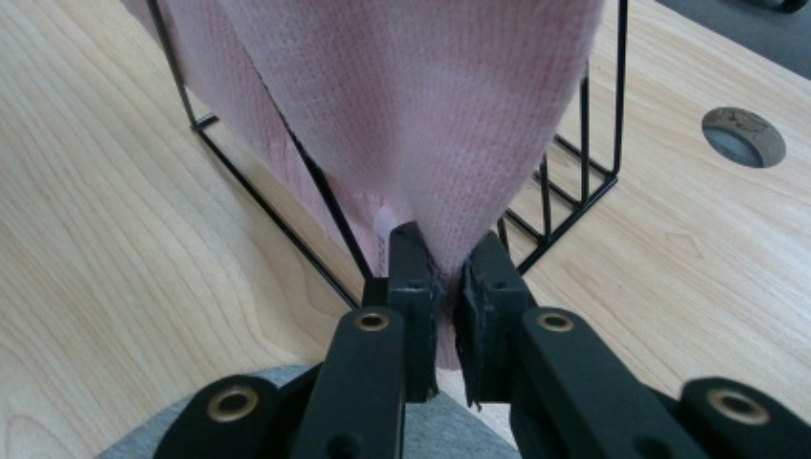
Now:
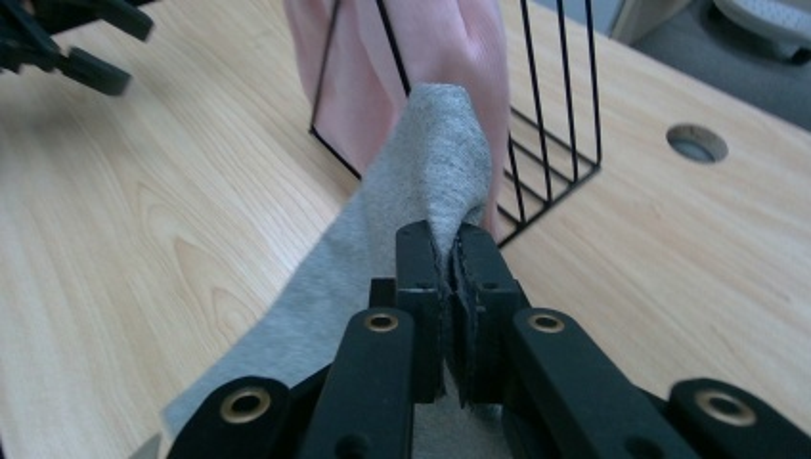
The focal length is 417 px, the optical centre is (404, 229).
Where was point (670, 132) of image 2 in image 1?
[705, 120]
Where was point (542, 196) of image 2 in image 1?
[537, 229]
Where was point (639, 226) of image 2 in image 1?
[675, 272]
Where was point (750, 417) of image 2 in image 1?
on the gripper
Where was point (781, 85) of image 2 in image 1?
[770, 34]
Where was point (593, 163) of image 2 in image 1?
[608, 173]
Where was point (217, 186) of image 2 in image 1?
[38, 223]
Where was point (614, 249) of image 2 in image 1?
[642, 312]
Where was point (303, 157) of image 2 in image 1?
[180, 170]
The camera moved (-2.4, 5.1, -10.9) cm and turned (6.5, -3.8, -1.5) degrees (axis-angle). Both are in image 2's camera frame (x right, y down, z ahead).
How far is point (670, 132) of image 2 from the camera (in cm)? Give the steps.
Match in image 1: (705, 120)
Lens distortion: small
Corrected for the turn = (705, 120) rotated by (-6.5, 3.8, 1.5) degrees = (744, 173)
Parallax in x = 744 - 670 = 74 px
Pixels from centre = 744 - 404 = 340 px
Depth = (focal length × move right - pixels from centre × move ahead) / parallax = (417 × (-2.4) - 340 × (-10.9)) / 74 = (-1000.8 - (-3706)) / 74 = 2705.2 / 74 = 36.6 cm
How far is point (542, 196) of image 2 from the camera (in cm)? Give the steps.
Match in image 1: (537, 229)
Lens distortion: small
Corrected for the turn = (537, 229) rotated by (-6.5, 3.8, 1.5) degrees = (569, 281)
Parallax in y = 281 - 196 = 85 px
Pixels from centre = 281 - 229 = 52 px
Depth = (focal length × move down - pixels from centre × move ahead) / parallax = (417 × 5.1 - 52 × (-10.9)) / 85 = (2126.7 - (-566.8)) / 85 = 2693.5 / 85 = 31.7 cm
